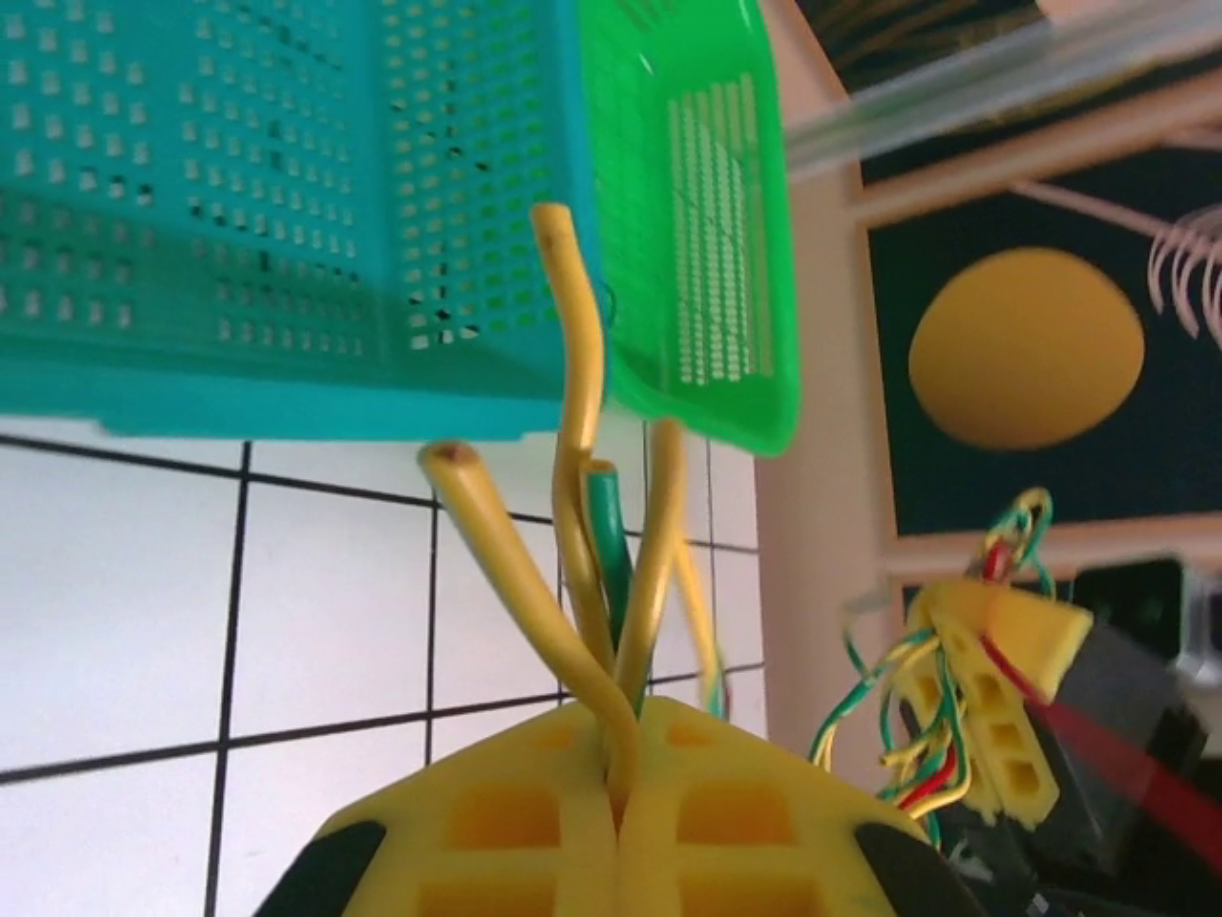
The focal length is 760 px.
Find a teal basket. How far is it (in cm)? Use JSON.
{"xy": [264, 199], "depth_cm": 31.2}
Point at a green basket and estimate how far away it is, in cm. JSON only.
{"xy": [680, 77], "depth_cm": 60.6}
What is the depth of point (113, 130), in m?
0.266
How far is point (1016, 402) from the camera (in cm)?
64.7
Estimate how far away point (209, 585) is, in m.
0.277
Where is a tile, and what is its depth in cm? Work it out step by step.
Pixel: (117, 553)
Edges: (118, 465), (118, 751)
Size in the image = 751 - 465 = 286 px
Actual size: about 9.5 cm
Distance from the camera = focal length * actual size / size in the image = 760 * 9.5 / 286 = 25.2 cm
